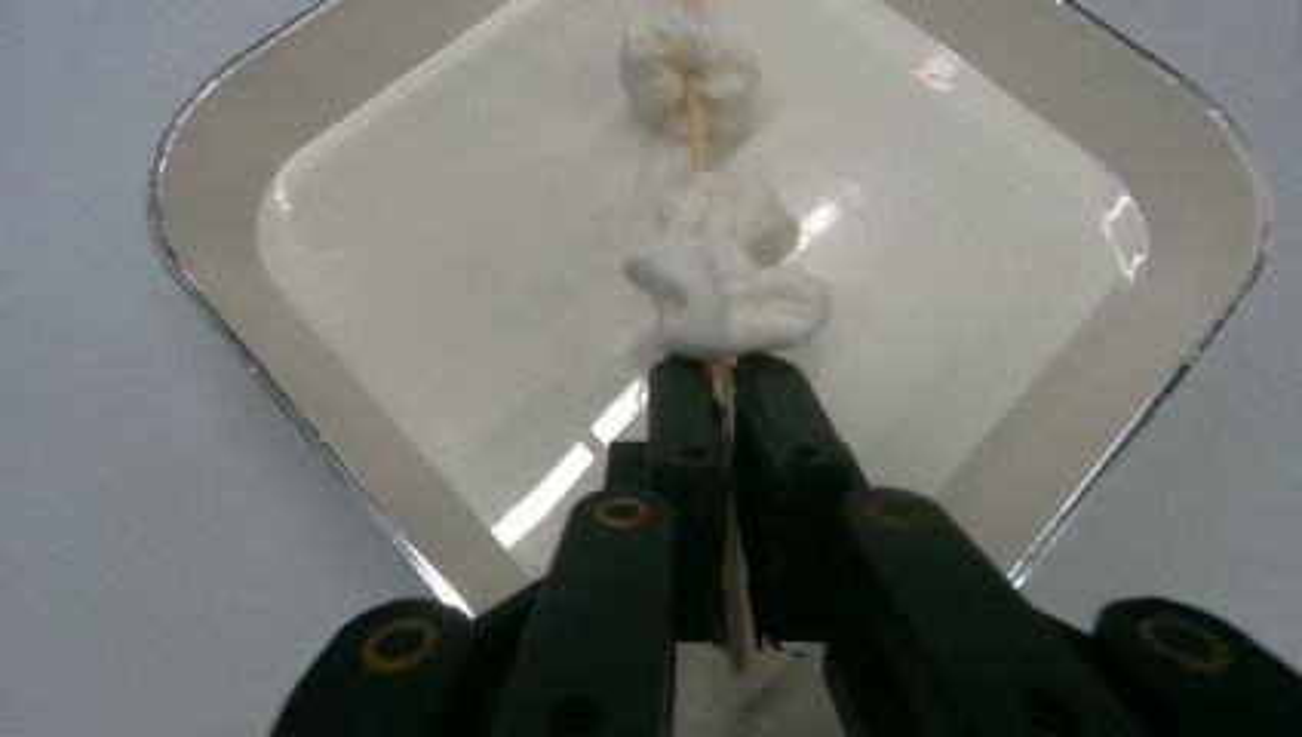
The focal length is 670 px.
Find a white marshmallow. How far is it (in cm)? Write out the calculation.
Pixel: (677, 41)
Opposite edges: (620, 69), (761, 79)
Size in the image = sqrt((761 - 620)**2 + (79 - 69)**2) = 141 px
Physical size ~ 2.7 cm
Distance from the camera = focal length * physical size / size in the image = 670 * 2.7 / 141 = 12.8 cm
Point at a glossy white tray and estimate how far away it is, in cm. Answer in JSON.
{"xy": [413, 173], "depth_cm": 13.0}
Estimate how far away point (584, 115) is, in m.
0.135
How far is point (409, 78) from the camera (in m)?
0.137
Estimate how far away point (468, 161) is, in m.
0.131
